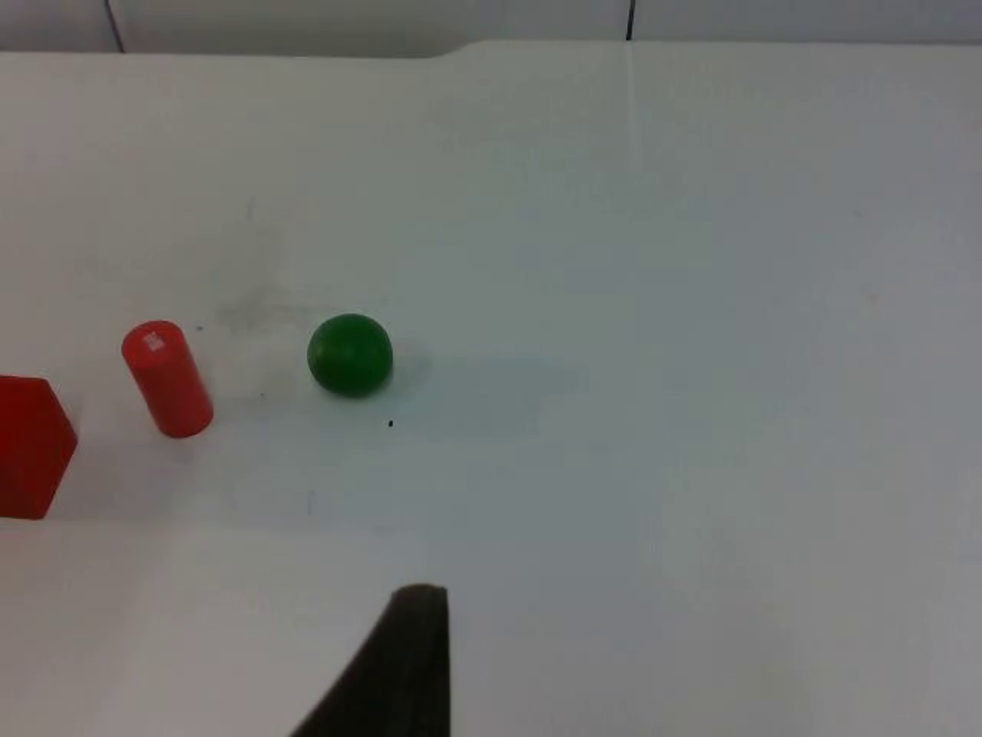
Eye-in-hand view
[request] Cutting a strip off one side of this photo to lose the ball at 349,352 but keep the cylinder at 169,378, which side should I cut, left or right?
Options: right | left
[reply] right
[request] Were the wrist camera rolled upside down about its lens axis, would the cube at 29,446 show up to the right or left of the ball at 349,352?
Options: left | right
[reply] right
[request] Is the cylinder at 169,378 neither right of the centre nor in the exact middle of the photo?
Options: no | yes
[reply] yes
